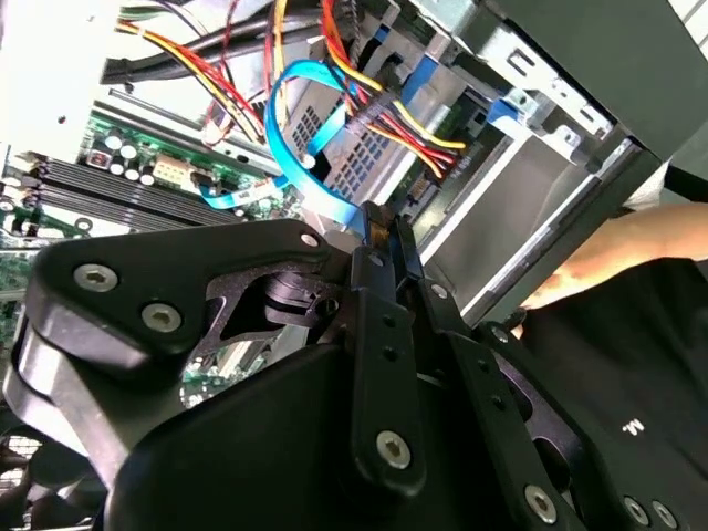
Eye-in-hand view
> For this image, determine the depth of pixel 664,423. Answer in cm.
57.1
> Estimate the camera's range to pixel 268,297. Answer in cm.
10.9
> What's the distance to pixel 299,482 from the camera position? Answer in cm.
6.2
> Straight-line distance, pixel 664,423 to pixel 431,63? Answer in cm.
61.0
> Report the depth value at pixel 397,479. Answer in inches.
2.4
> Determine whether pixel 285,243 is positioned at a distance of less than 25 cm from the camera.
Yes.
